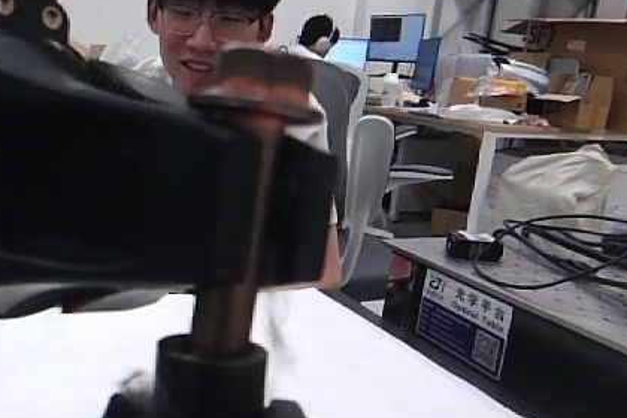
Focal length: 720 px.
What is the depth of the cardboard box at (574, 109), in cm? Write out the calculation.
True size ≈ 20.3 cm
Edges: (574, 75), (574, 129)
Size in pixels = 129 - 75 = 54 px
Depth = focal length * true size / size in pixels = 720 * 20.3 / 54 = 270.7 cm
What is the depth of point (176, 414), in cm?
10.8
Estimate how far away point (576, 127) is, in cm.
271.7
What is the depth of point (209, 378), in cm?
10.6
